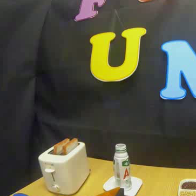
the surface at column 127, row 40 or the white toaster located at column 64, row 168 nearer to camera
white toaster located at column 64, row 168
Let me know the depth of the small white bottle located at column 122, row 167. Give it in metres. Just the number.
0.537
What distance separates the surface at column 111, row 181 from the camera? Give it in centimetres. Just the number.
58.3
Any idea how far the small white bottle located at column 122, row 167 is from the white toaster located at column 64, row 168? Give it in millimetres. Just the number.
196
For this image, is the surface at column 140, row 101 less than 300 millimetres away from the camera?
Nope
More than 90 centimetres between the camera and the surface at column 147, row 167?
Nope
